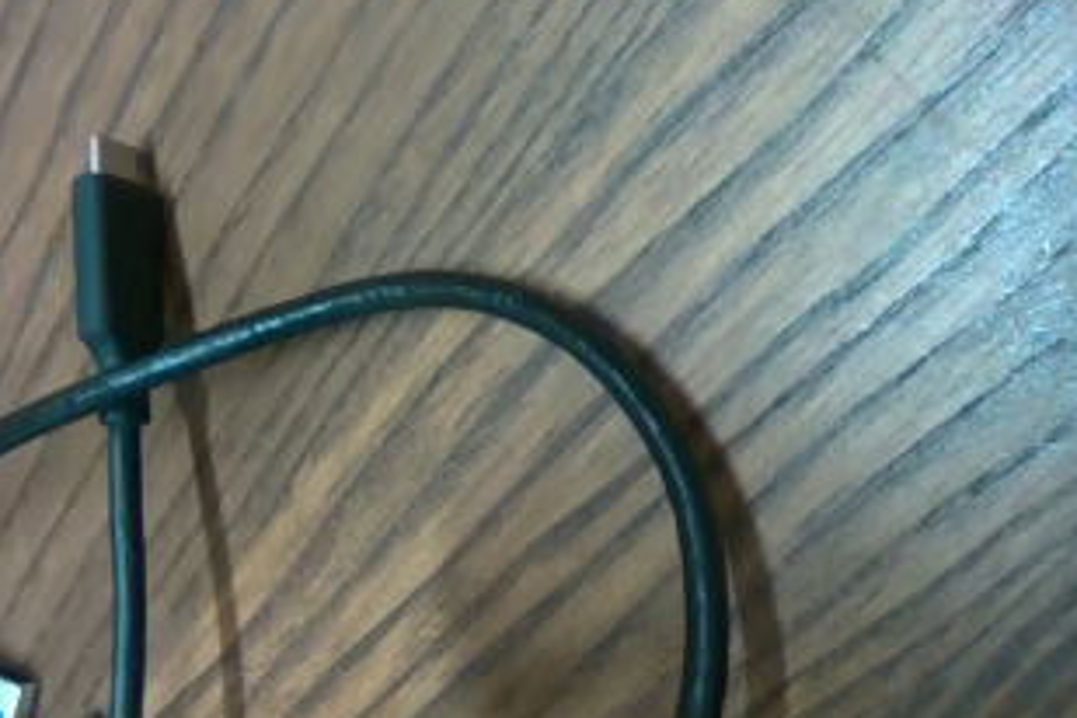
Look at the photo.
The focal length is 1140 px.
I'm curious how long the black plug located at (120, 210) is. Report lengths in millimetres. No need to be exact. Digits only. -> 32
